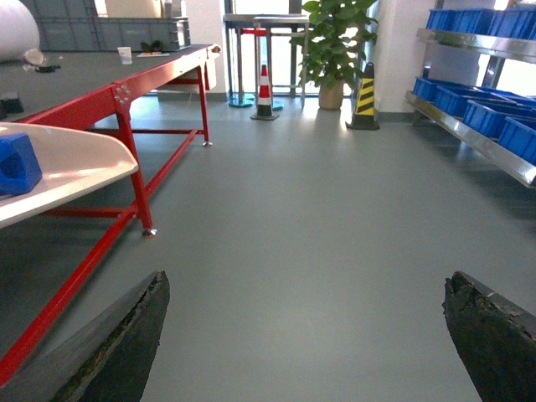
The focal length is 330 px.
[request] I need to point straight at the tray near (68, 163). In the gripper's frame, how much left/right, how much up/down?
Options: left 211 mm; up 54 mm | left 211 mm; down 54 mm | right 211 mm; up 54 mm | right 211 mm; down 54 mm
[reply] left 211 mm; down 54 mm
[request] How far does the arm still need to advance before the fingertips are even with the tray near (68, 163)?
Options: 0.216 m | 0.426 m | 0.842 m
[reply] 0.216 m
